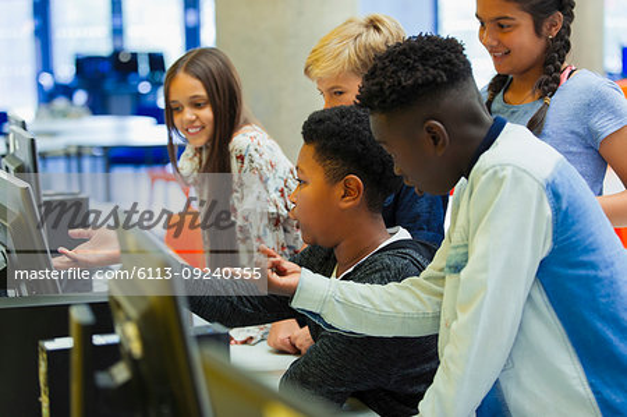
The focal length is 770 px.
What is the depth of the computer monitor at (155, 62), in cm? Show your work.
Edge pixels: (155, 52), (155, 72)
Real size ≈ 30.5 cm
Size in pixels = 72 - 52 = 20 px
Distance from the camera = focal length * real size / size in pixels = 770 * 30.5 / 20 = 1174.2 cm
